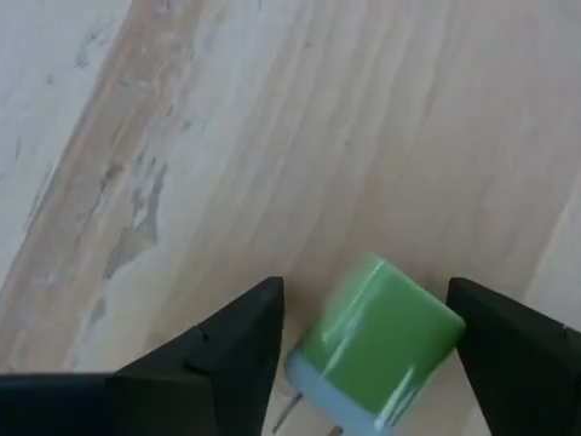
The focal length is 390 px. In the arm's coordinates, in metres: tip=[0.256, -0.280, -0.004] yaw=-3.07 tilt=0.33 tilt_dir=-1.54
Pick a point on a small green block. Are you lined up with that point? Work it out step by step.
Small green block: at (377, 339)
Spot straight below the gripper: (364, 290)
Gap right in the image ≈ 0.001 m
Gap up in the image ≈ -0.005 m
Image right, in the arm's axes = (cos(yaw), sin(yaw)) = (cos(-3.07), sin(-3.07)) = (-0.997, -0.072)
Image up, in the arm's axes = (-sin(yaw), cos(yaw)) = (0.072, -0.997)
Move = gap right * image right + gap up * image up = 0.001 * (-0.997, -0.072) + (-0.005) * (0.072, -0.997) = (-0.001, 0.005) m
New position = tip + move = (0.256, -0.280) + (-0.001, 0.005) = (0.255, -0.275) m
Length of the move = sqrt((-0.001)^2 + 0.005^2) = 0.005 m
Lined up (within 0.02 m)? 0.005 < 0.02, so yes
